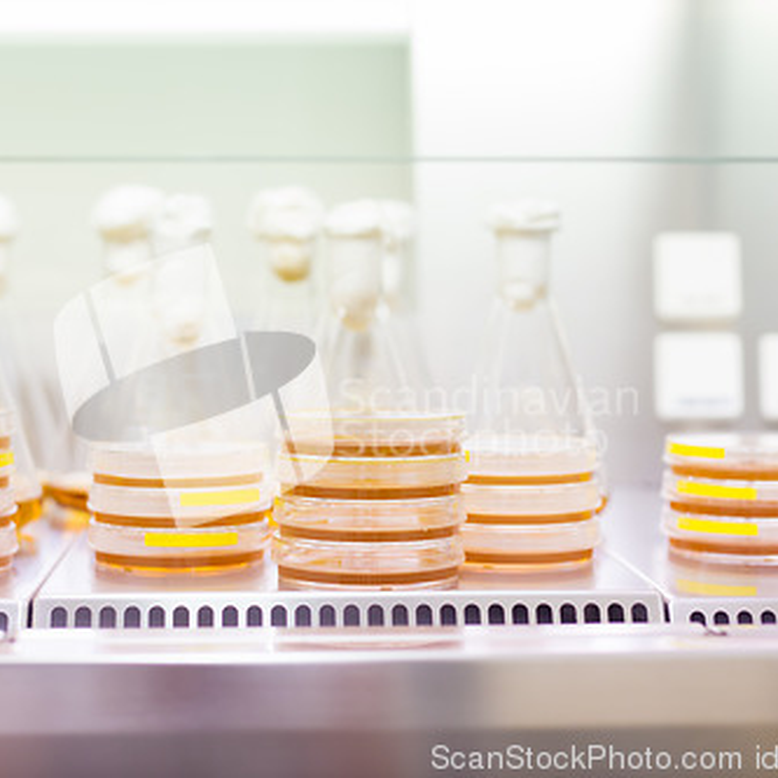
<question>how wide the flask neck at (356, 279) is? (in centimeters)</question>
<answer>3.3 centimeters</answer>
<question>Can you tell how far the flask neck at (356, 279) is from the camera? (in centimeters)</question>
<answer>104.5 centimeters</answer>
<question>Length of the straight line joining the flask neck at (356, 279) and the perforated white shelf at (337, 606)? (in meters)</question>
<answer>0.300 meters</answer>
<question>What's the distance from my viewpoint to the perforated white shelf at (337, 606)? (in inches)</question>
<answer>31.5 inches</answer>
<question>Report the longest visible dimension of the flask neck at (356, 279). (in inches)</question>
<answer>2.3 inches</answer>
